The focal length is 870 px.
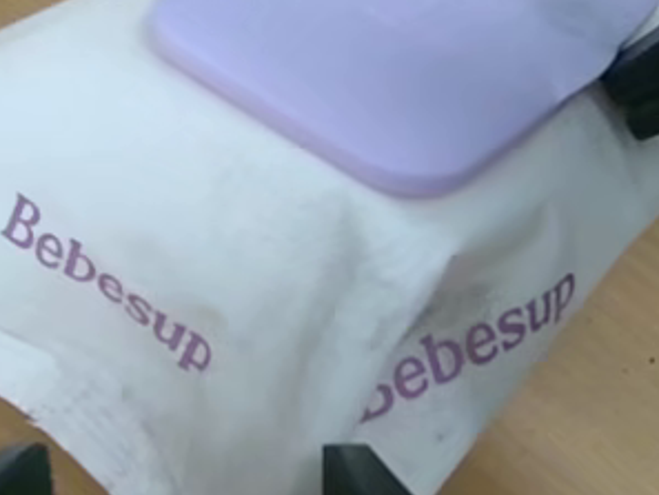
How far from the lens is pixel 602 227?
6.33 inches

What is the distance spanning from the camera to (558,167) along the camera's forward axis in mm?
149

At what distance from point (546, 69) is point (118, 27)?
0.239ft

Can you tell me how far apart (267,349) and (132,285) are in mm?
21

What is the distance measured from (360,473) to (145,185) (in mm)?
50

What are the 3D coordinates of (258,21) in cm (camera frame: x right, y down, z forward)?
(-1.1, -3.4, 13.0)

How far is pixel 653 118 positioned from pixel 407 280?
7.6cm

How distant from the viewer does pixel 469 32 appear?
0.144 metres

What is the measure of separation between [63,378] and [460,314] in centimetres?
5.8

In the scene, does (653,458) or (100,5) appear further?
(653,458)

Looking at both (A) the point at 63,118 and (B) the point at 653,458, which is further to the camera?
(B) the point at 653,458

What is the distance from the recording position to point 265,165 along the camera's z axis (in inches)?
4.64

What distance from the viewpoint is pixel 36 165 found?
0.120 m

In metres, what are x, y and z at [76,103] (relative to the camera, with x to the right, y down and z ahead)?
(-0.036, -0.021, 0.122)

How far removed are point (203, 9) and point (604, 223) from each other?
0.272 ft

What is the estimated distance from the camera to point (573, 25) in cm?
15.9

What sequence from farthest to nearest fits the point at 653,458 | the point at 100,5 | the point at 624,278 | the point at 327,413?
the point at 624,278 → the point at 653,458 → the point at 100,5 → the point at 327,413

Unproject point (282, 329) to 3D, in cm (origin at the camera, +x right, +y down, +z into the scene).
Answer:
(-0.6, 1.1, 11.3)

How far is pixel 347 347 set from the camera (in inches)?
4.48

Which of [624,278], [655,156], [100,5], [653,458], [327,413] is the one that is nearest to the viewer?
[327,413]

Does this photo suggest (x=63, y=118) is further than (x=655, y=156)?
No

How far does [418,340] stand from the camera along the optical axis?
0.120 metres

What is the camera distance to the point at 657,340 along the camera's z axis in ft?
0.809
